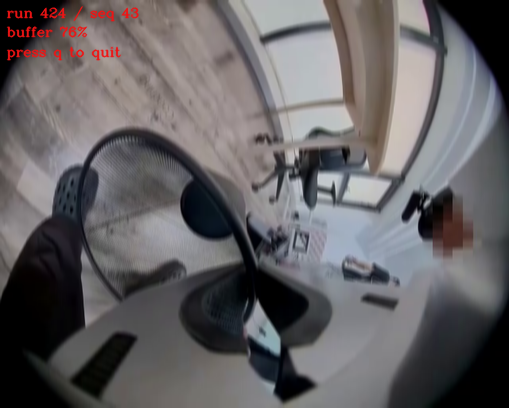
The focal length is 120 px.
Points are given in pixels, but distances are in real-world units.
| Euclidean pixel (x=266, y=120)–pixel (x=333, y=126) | 82.6 cm |
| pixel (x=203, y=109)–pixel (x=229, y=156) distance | 28.2 cm |
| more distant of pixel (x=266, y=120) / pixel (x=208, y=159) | pixel (x=266, y=120) |
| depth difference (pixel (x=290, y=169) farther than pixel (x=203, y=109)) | 55.6 cm |
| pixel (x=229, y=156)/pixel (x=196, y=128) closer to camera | pixel (x=196, y=128) |
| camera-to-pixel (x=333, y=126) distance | 107.6 cm |
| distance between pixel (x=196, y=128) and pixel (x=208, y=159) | 15.5 cm |
